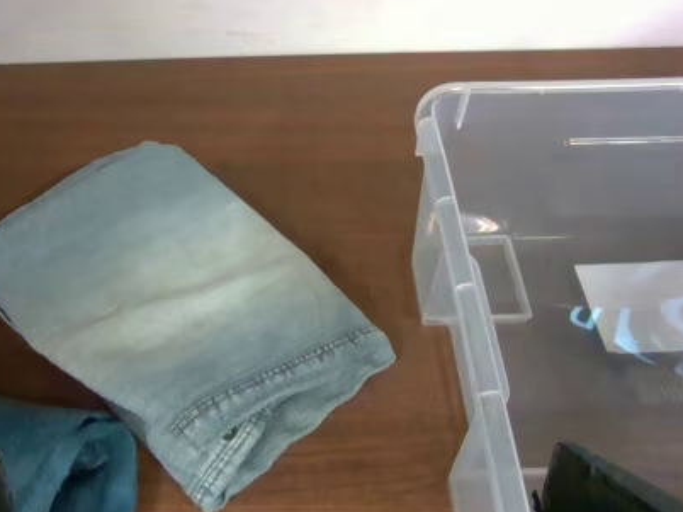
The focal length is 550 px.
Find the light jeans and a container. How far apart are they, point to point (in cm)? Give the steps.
Light jeans: pixel (153, 288), depth ≈ 36.1 cm
Container: pixel (617, 247), depth ≈ 41.3 cm
Gap across the image ≈ 33.8 cm
Depth gap = 41.3 − 36.1 = 5.2 cm
Distance = √(gap across the image² + depth gap²) = √(33.8² + 5.2²) = 34.2 cm
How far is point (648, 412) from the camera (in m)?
0.346
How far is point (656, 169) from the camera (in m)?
0.364
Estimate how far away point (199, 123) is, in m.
0.511
